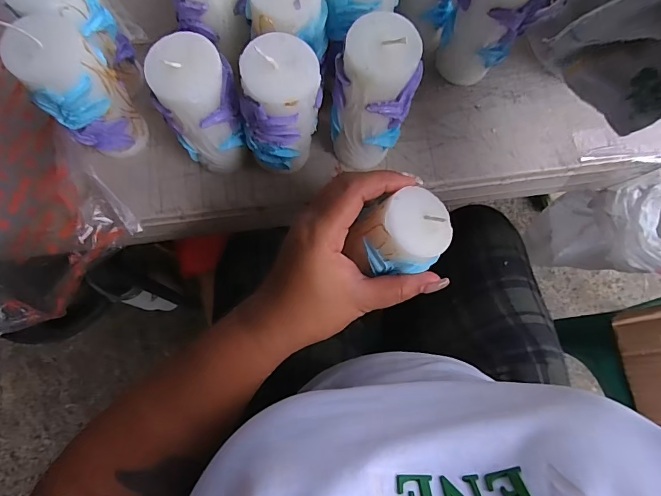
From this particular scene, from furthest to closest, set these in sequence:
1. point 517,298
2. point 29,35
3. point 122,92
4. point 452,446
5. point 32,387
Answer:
point 32,387
point 517,298
point 122,92
point 29,35
point 452,446

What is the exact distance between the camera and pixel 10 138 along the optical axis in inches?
13.79

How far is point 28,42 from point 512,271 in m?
0.486

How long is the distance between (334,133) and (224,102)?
3.59 inches

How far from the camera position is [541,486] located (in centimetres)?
17.2

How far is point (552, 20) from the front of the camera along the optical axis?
0.932ft

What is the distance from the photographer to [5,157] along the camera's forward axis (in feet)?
1.137

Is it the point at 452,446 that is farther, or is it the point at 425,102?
the point at 425,102

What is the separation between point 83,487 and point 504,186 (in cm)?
38.4

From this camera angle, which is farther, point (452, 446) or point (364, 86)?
point (364, 86)

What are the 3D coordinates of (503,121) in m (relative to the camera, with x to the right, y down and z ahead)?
(0.150, -0.109, 0.361)

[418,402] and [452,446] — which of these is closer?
[452,446]

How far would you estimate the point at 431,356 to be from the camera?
1.286 ft

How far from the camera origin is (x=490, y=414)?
0.679 feet

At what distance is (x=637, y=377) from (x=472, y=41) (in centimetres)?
40.6

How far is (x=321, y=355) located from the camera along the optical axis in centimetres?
44.2

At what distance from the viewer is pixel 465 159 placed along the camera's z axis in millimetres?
352

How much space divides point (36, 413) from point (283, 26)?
1.183m

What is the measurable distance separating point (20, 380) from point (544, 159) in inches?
48.75

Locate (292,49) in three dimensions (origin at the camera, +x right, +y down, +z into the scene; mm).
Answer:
(-22, -117, 247)

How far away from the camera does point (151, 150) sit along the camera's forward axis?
1.156 ft

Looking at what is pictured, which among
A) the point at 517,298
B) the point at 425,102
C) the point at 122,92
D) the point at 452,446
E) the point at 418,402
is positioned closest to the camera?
the point at 452,446

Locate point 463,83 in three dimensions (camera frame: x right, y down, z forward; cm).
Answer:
(11.7, -14.3, 36.9)
